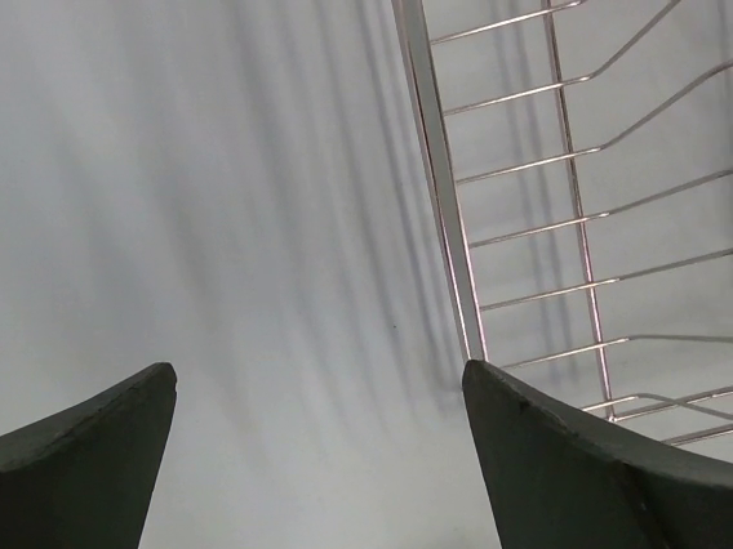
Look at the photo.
Prompt: gap between jaw tips and the rack @ (447, 183) in metres? Answer in a sentence.
Response: The rack @ (447, 183) lies roughly 0.136 meters from the fingertips.

